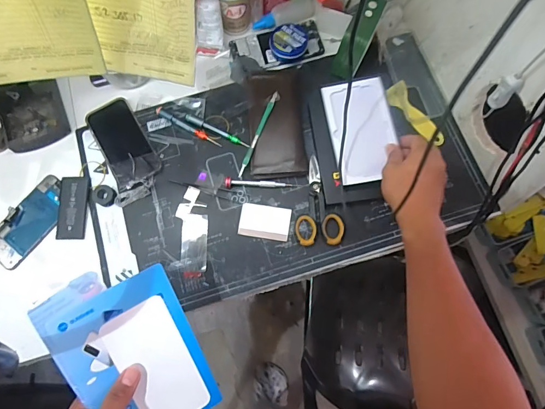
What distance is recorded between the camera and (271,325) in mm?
1236

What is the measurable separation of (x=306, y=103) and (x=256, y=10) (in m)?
0.195

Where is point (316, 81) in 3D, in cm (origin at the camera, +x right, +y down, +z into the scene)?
(7.4, -20.6, 60.9)

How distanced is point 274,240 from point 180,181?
17.4cm

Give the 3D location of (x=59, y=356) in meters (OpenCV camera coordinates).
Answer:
(-0.200, 0.143, 0.335)

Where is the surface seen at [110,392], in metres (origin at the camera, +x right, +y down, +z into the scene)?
(-0.158, 0.184, 0.350)

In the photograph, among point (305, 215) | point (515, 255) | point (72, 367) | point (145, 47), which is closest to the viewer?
point (145, 47)

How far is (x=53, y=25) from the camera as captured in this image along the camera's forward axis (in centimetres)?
22.2

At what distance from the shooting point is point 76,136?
1.940 ft

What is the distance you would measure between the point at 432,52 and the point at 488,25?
0.441 ft

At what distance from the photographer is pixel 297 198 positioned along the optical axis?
0.557 metres

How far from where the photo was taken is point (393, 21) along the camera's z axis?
622 millimetres

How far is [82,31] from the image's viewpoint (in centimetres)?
22.9

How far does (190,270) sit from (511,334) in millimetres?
893

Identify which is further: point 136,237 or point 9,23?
point 136,237

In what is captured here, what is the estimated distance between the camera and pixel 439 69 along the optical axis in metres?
0.599

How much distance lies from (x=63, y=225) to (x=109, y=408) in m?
0.317

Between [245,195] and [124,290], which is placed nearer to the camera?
[124,290]

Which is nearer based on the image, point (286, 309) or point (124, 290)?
point (124, 290)

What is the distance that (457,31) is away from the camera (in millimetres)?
531

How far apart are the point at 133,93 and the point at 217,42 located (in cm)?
16.3

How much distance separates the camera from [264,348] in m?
1.222

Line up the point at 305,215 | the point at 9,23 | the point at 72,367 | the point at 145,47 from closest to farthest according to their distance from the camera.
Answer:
the point at 9,23 → the point at 145,47 → the point at 72,367 → the point at 305,215
